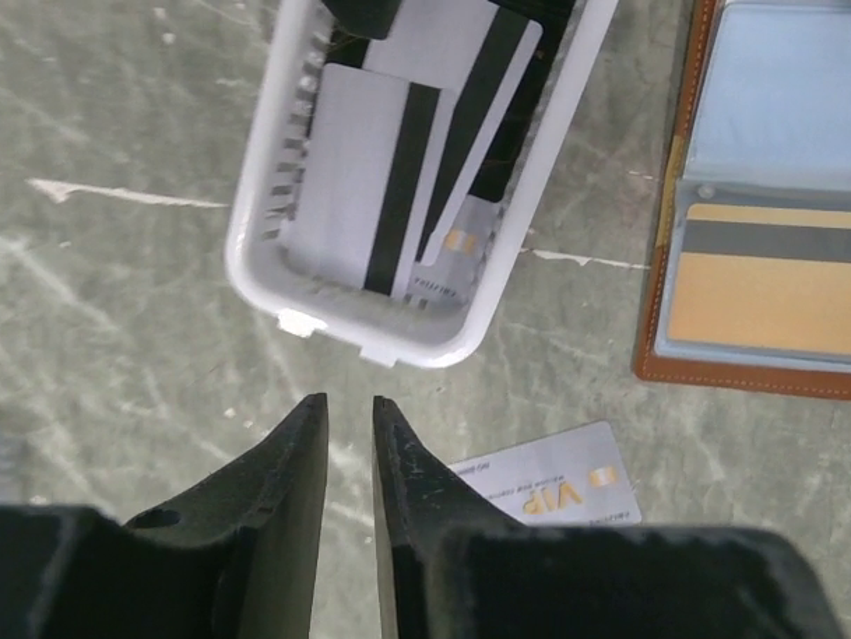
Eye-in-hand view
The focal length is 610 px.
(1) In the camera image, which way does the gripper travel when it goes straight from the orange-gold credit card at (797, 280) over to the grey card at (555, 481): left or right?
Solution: Left.
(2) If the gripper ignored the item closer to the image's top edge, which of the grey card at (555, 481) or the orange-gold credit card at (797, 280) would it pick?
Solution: The grey card.
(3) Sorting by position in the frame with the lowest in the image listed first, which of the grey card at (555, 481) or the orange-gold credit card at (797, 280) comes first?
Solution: The grey card.
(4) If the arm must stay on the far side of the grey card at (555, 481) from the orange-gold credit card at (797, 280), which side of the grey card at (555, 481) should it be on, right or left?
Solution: Left.
